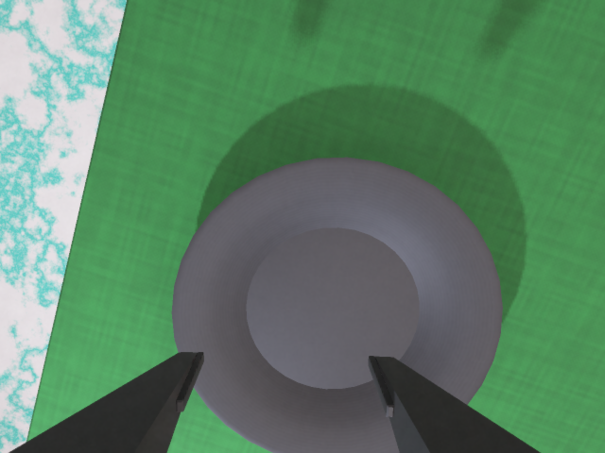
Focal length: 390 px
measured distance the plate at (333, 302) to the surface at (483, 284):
7 centimeters.
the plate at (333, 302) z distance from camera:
20 centimeters.
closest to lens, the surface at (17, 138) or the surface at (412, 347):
The surface at (412, 347).
